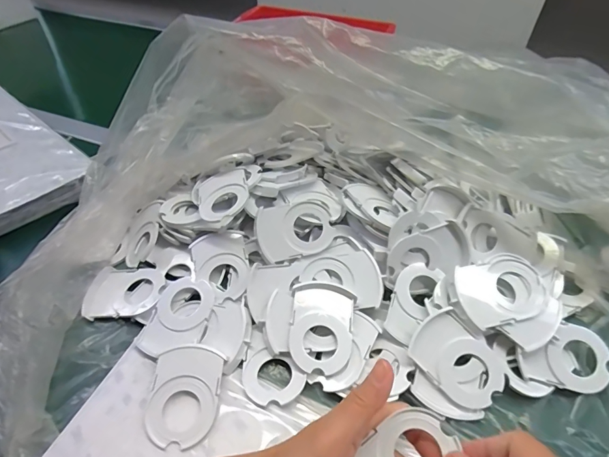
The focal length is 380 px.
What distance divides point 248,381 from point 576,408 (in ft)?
0.889

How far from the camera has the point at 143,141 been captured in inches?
15.63

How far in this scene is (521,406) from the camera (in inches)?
12.35

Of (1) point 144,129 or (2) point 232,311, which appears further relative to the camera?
(1) point 144,129

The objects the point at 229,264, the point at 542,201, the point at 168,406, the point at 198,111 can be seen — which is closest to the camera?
the point at 168,406

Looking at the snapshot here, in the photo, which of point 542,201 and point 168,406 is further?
point 542,201

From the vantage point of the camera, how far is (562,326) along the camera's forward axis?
1.095 feet

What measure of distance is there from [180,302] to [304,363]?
0.441ft

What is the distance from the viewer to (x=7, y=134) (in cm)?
53.1

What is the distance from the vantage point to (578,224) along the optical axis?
0.428m

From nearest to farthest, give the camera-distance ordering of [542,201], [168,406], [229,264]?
[168,406] → [542,201] → [229,264]

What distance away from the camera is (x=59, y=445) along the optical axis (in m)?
0.287

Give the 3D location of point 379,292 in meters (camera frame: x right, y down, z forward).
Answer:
(0.070, 0.060, 0.358)

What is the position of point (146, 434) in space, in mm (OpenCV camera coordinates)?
(-121, 157, 288)

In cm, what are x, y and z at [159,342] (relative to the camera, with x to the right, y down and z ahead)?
(-12.9, 10.1, 33.5)

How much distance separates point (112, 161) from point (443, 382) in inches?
15.32

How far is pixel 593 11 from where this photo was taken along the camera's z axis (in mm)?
993

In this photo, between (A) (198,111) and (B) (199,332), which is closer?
(B) (199,332)

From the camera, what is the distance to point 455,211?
383 mm

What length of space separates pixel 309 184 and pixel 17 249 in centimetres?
35.1

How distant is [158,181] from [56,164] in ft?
0.534

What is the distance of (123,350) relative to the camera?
342 millimetres

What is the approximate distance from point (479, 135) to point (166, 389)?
371 millimetres
